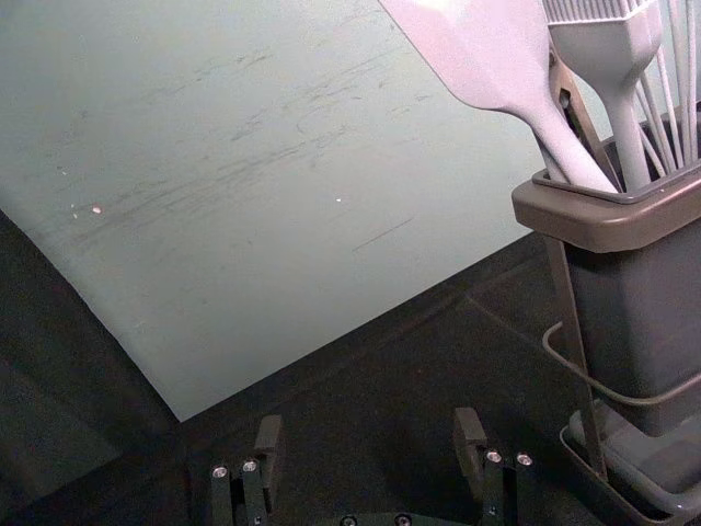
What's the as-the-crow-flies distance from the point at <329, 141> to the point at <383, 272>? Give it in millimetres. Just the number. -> 248
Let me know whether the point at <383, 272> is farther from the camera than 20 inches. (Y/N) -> Y
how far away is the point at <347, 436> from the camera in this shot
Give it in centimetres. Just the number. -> 33.6
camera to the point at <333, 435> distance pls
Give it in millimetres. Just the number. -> 341
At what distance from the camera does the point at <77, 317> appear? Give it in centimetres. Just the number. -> 58.2
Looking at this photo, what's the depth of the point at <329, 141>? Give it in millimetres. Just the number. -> 676
